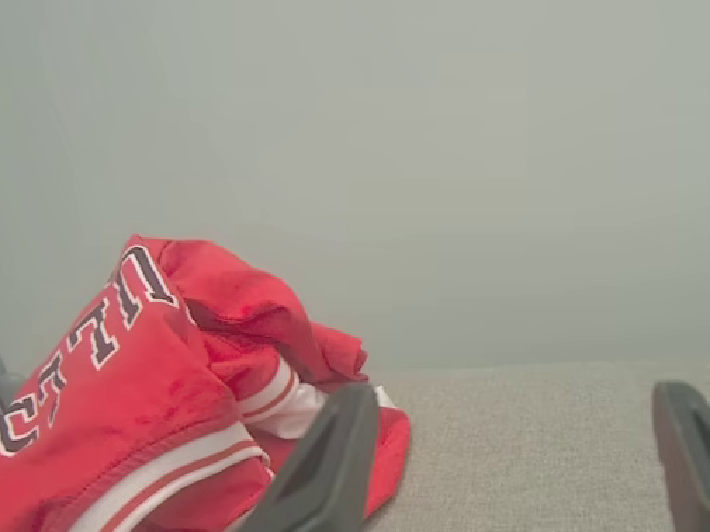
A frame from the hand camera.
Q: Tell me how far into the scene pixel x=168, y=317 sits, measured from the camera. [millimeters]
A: 294 millimeters
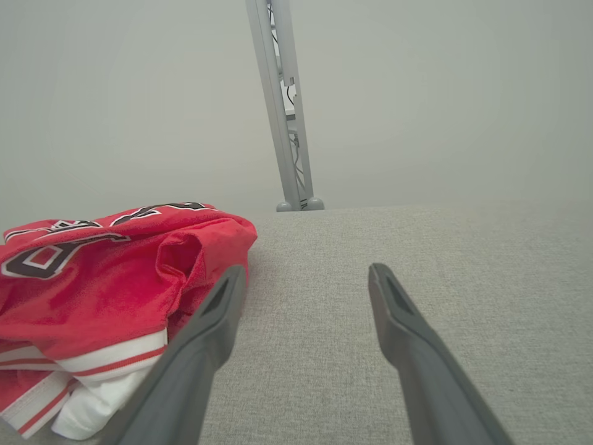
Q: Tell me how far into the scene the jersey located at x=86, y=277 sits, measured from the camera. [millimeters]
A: 186 millimeters
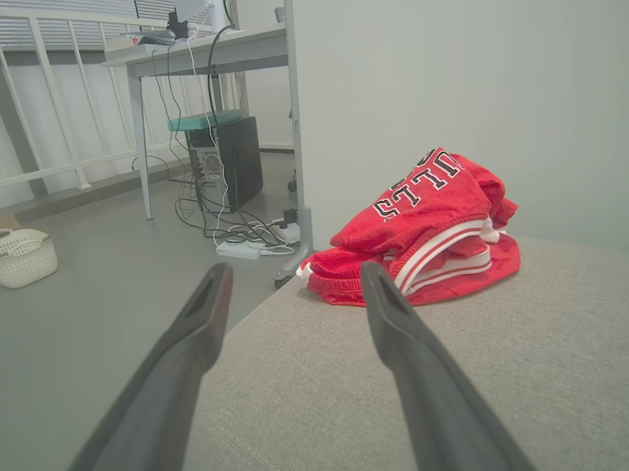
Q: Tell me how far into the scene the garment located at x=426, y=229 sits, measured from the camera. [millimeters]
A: 325 millimeters
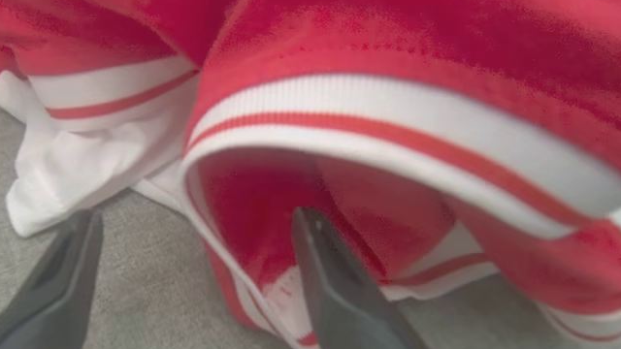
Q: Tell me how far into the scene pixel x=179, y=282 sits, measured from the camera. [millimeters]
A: 137 millimeters
